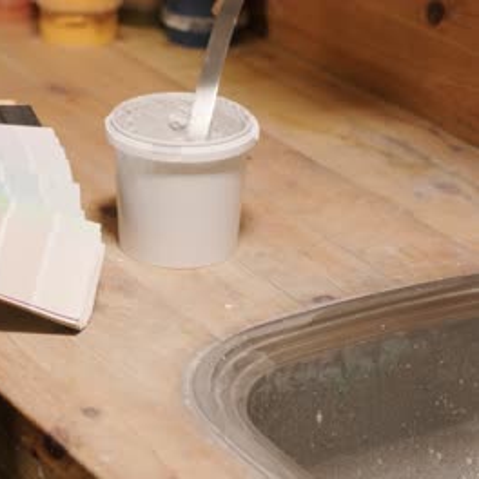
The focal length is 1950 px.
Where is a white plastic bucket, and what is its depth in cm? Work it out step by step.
Pixel: (178, 180)
Endpoints: (175, 93), (182, 267)
Span in the image = √((182 - 175)² + (267 - 93)²) = 174 px
Actual span ≈ 14.9 cm
Distance = focal length · actual span / span in the image = 1950 · 14.9 / 174 = 167.0 cm
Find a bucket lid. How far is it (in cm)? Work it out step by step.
Pixel: (171, 135)
Endpoints: (106, 124), (258, 135)
Span in the image = √((258 - 106)² + (135 - 124)²) = 152 px
Actual span ≈ 13.1 cm
Distance = focal length · actual span / span in the image = 1950 · 13.1 / 152 = 168.1 cm
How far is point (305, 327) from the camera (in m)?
1.625
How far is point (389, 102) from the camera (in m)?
2.002
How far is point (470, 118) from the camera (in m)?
1.904
